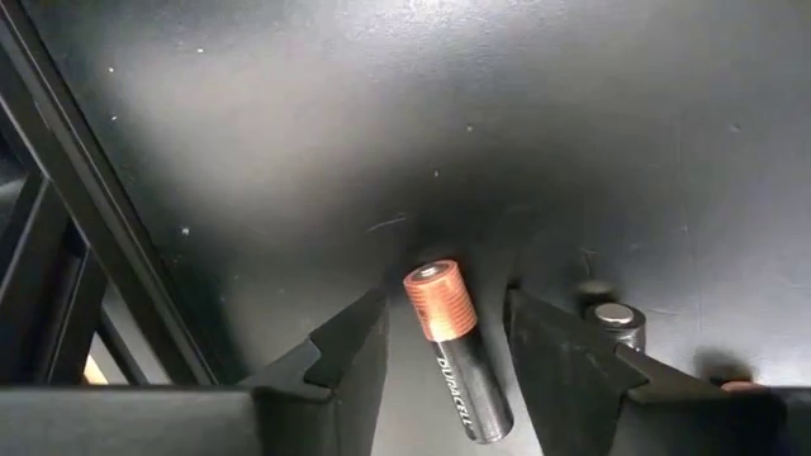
> How far left/right must the TCP travel to sit in line with the black-and-silver battery @ (x=621, y=318)? Give it in inches. Just the number. Count right as positive.
1.6
> To line the hand up with the dark battery @ (x=435, y=285), how far left or right, and how far up or down? Give it in inches. Just the number. Count right and up as positive.
(-0.2, 0.4)
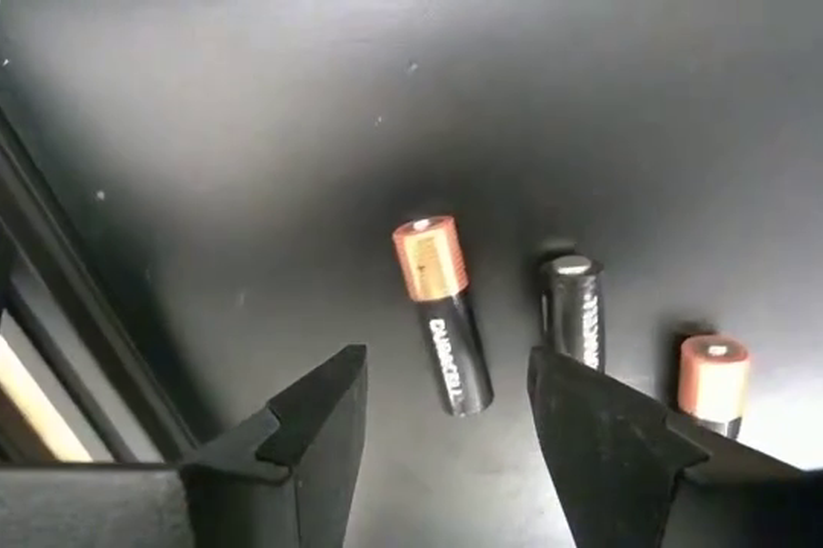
> How far left/right must the TCP travel to sit in line with the dark battery @ (x=425, y=238)? Give it in inches. Just the number. Count right as positive.
-0.2
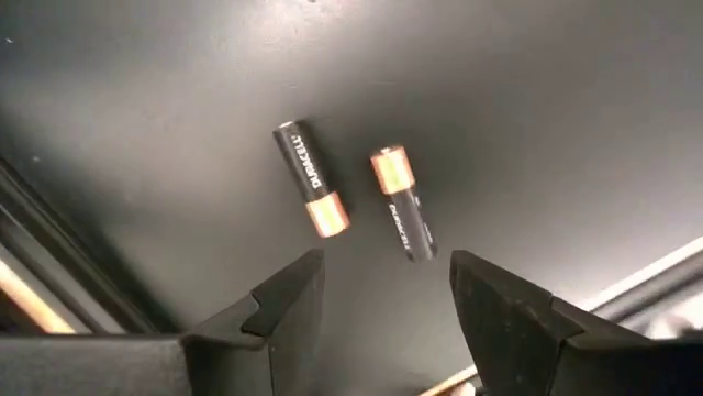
> How far left/right must the TCP travel to sit in line with the black-and-silver battery @ (x=389, y=158)? Give it in inches. Just the number. Positive means right.
0.2
